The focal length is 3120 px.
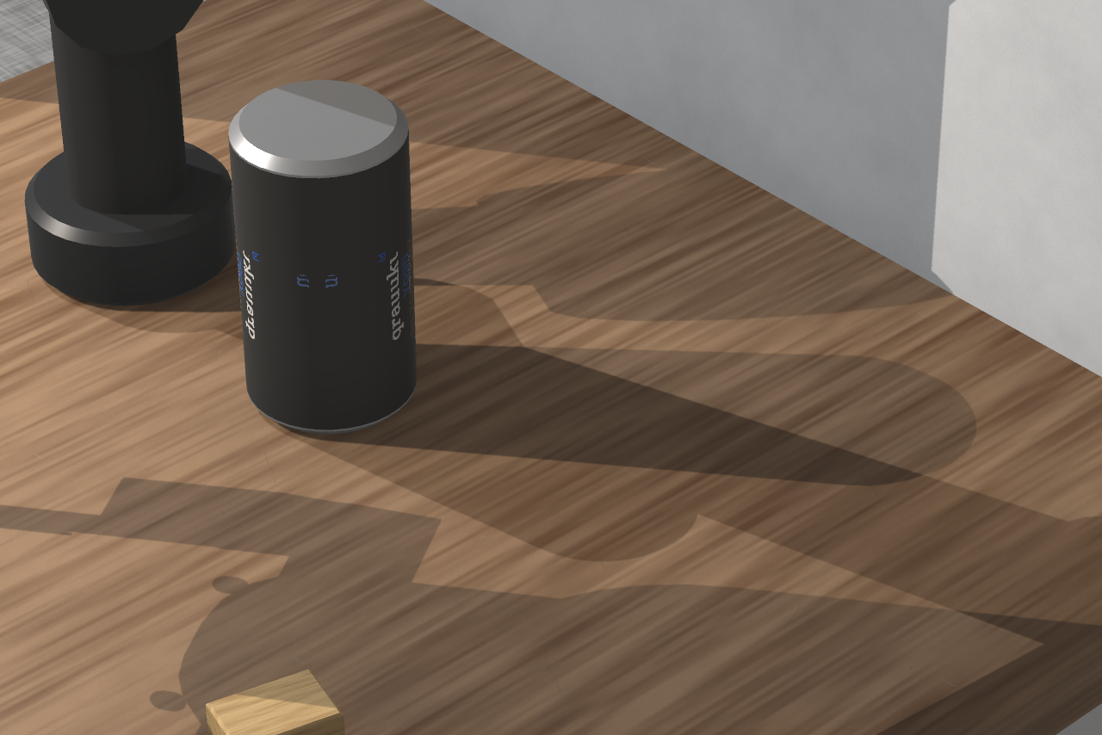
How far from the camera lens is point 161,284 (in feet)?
4.121

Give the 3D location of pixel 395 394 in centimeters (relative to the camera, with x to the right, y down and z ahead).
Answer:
(-5.9, 1.0, 119.1)

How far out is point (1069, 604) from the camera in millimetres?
1107

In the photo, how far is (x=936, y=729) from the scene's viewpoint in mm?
1053

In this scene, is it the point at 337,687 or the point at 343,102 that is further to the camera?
the point at 343,102

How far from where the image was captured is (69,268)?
1.254 m

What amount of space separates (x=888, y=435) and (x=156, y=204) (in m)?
0.309

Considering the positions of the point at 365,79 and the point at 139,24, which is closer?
the point at 139,24

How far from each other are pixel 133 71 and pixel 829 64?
11.08 inches

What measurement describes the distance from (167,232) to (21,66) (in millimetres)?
1594

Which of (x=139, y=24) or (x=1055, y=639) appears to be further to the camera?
(x=139, y=24)

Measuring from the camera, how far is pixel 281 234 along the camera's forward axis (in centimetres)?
113.7

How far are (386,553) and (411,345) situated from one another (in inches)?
3.83

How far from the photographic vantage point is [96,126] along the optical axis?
1231mm

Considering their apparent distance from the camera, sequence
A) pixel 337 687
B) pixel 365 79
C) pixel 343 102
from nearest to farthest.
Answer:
pixel 337 687 < pixel 343 102 < pixel 365 79

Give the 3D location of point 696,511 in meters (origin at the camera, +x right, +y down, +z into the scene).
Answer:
(0.054, 0.053, 1.151)

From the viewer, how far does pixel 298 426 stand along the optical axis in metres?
1.186

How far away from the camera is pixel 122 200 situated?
1.251 meters

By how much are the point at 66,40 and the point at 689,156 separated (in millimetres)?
289

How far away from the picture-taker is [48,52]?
2.814 meters

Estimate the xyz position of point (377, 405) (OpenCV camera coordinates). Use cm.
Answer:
(-6.6, 1.5, 118.6)

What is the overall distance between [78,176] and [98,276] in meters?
0.041

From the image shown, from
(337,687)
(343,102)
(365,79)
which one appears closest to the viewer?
(337,687)
